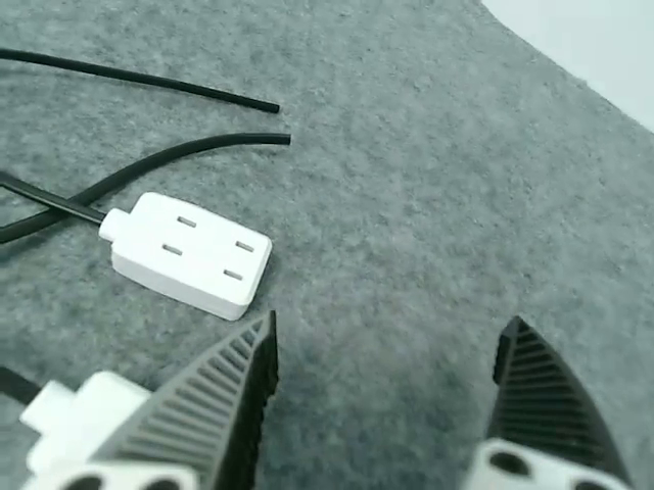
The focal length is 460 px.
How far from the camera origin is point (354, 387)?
173 mm

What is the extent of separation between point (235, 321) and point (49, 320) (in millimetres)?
60

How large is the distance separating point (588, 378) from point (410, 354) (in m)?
0.095

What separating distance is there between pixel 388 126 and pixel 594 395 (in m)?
0.167

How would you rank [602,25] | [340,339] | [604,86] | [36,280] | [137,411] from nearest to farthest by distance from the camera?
[137,411], [36,280], [340,339], [602,25], [604,86]

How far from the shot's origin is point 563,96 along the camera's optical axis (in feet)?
1.148

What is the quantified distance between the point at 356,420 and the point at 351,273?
6.0 centimetres

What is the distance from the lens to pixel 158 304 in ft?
0.538

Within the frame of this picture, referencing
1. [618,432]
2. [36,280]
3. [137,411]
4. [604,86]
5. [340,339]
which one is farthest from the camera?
[604,86]

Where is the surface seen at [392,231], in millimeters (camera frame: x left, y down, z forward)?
(-32, -7, 218)

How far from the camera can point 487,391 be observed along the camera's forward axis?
7.60 inches

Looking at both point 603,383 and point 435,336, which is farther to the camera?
point 603,383

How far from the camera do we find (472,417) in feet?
0.606

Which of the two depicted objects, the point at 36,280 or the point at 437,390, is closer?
the point at 36,280

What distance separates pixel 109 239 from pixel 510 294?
7.07 inches

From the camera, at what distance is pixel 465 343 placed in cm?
20.1

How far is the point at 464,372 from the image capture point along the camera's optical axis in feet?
0.635

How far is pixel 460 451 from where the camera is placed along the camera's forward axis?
17.6 cm

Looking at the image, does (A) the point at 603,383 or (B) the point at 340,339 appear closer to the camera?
(B) the point at 340,339

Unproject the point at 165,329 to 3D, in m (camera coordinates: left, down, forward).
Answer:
(0.056, 0.029, 0.161)

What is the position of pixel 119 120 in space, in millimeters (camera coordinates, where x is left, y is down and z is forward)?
(87, -53, 195)

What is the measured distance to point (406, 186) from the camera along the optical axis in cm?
23.7

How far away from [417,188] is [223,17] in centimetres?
14.0
